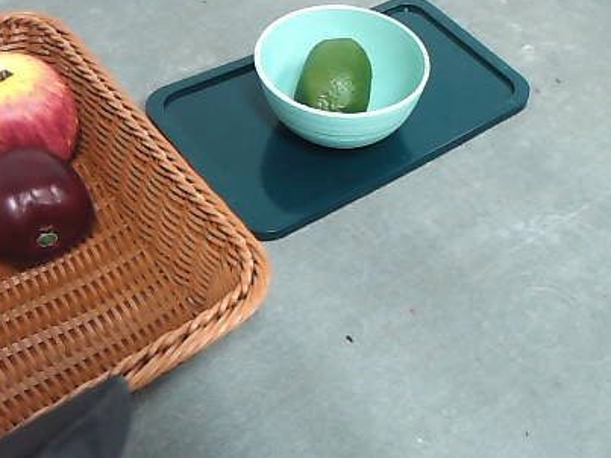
**If this photo were mirrored top-to-bottom, would the dark purple fruit near (29, 203) appear on the left or right of the dark green avocado?**
Left.

**Suppose the dark green avocado and the dark purple fruit near (29, 203) swapped spots. In the image, which side of the dark green avocado would the dark purple fruit near (29, 203) then be on: right or left?**
Right.

**Would the right arm have the shorter reach to the red apple, if arms stood at the photo's left and right edges?**
No.

**If the red apple were pushed to the right in the image, would it end up nearer the photo's centre?**
Yes.

